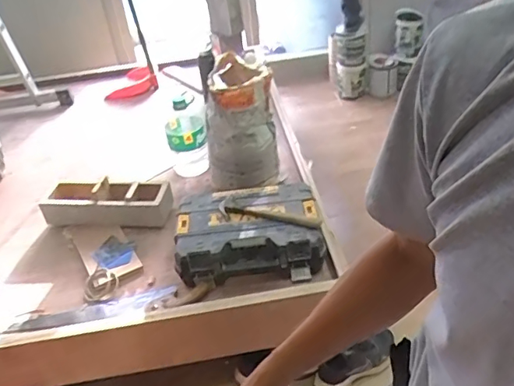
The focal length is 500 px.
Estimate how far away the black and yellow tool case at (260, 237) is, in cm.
140.9
